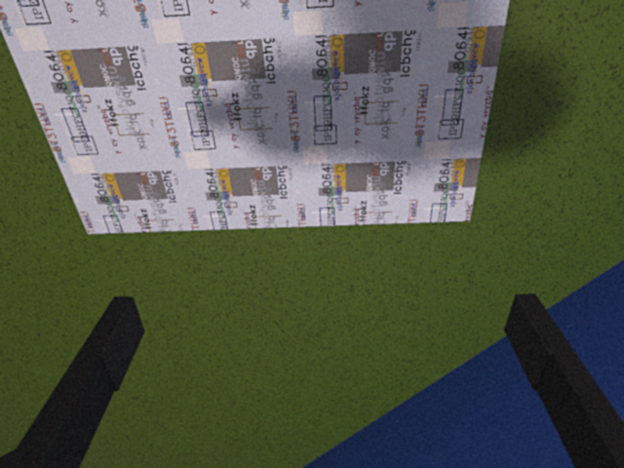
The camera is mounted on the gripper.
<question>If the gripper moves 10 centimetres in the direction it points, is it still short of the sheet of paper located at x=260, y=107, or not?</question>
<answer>Yes</answer>
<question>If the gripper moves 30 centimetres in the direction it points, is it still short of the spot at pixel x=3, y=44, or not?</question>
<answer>No</answer>
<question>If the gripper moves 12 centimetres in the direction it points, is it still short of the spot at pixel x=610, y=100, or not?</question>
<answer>Yes</answer>
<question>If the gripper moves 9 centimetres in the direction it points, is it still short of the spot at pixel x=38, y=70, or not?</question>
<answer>Yes</answer>
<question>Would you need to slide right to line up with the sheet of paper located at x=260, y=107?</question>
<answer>No</answer>
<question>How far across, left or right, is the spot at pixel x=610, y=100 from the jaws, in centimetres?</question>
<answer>Roughly 18.4 centimetres right for the spot at pixel x=610, y=100.</answer>
